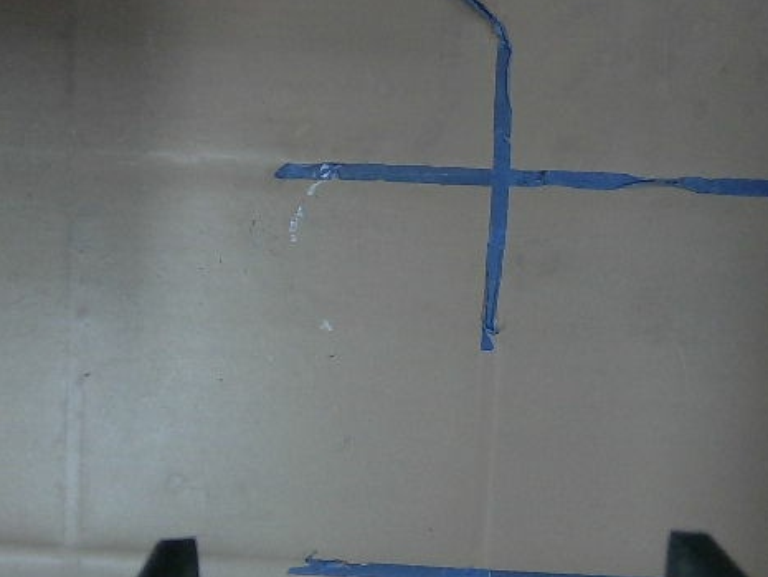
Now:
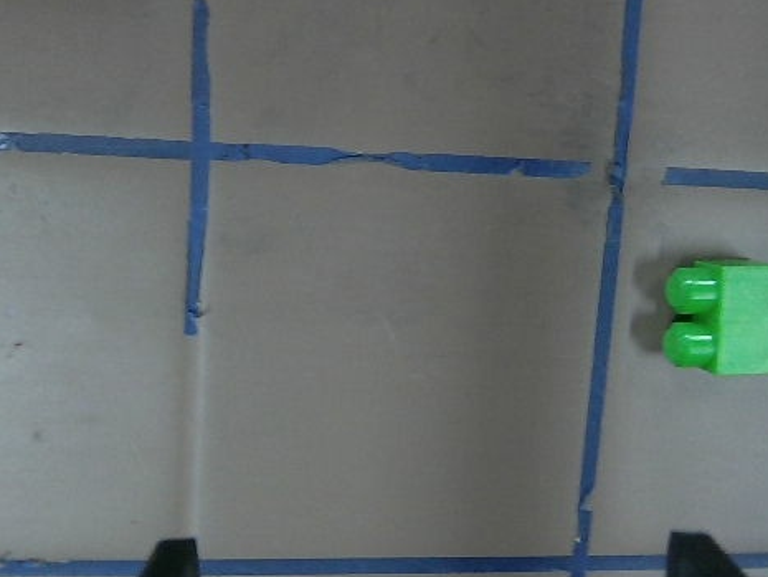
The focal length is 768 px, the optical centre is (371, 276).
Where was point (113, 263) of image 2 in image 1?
[418, 282]
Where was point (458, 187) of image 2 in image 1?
[748, 210]
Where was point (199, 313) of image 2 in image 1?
[495, 330]
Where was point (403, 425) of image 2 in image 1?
[691, 445]
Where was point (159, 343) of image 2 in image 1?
[457, 357]
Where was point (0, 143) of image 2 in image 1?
[323, 172]
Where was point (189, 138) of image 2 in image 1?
[490, 166]
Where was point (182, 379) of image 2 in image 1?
[477, 393]
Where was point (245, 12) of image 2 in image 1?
[545, 49]
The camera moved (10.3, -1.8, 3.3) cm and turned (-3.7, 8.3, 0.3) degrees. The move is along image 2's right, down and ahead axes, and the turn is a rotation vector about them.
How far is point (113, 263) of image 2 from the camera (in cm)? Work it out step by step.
Match in image 1: (418, 282)
Lens distortion: small
Corrected for the turn = (418, 282) rotated by (3.7, -8.3, -0.3) degrees = (306, 232)
Shift in x = 306 - 113 = 193 px
Pixels from centre = 306 - 371 = -65 px
Depth = (focal length · move right - pixels from centre · move ahead) / shift = (768 · 10.3 - (-65) · 3.3) / 193 = (7910.4 - (-214.5)) / 193 = 8124.9 / 193 = 42.1 cm
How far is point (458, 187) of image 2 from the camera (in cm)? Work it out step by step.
Match in image 1: (748, 210)
Lens distortion: small
Corrected for the turn = (748, 210) rotated by (3.7, -8.3, -0.3) degrees = (620, 163)
Shift in x = 620 - 458 = 162 px
Pixels from centre = 620 - 371 = 249 px
Depth = (focal length · move right - pixels from centre · move ahead) / shift = (768 · 10.3 - 249 · 3.3) / 162 = (7910.4 - 821.7) / 162 = 7088.7 / 162 = 43.8 cm
